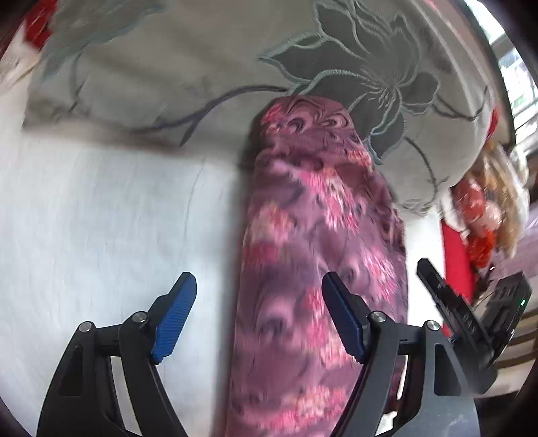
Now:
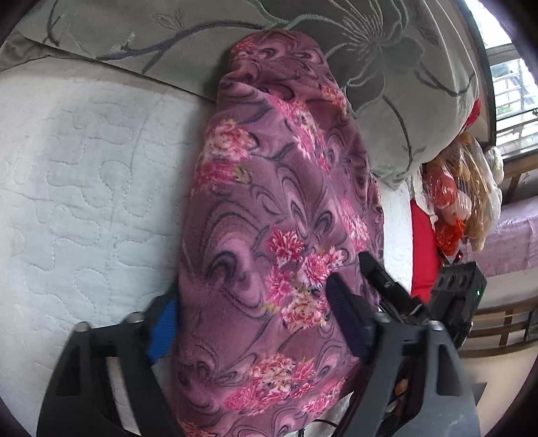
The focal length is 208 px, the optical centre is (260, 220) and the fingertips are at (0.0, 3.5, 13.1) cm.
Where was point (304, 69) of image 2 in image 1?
[330, 137]
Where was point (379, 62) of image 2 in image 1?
[398, 104]
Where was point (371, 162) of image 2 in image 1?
[399, 199]
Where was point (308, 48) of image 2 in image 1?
[332, 114]
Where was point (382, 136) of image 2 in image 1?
[407, 175]
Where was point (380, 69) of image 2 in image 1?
[399, 111]
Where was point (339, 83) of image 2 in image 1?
[363, 136]
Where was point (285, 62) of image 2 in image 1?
[313, 134]
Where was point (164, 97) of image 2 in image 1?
[204, 168]
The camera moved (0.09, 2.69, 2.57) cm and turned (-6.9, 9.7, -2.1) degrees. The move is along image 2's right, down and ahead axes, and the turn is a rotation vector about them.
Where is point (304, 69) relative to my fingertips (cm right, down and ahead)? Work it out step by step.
Same point in image 1: (330, 137)
Lens distortion: too large to triangulate
Depth ≈ 13.0 cm
Right of the camera ≈ 3.5 cm
Down from the camera ≈ -12.0 cm
From the fingertips = (right, down, depth) - fingertips = (3.5, -12.0, 13.0) - (0.0, 3.5, 13.1) = (3.5, -15.5, -0.1) cm
Is that point where the fingertips would close? no
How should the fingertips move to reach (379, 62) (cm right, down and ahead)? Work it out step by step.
Same point in image 1: (398, 104)
Lens distortion: too large to triangulate
Depth ≈ 14.4 cm
Right of the camera ≈ 12.7 cm
Down from the camera ≈ -16.9 cm
From the fingertips = (right, down, depth) - fingertips = (12.7, -16.9, 14.4) - (0.0, 3.5, 13.1) = (12.7, -20.4, 1.3) cm
Is that point where the fingertips would close? no
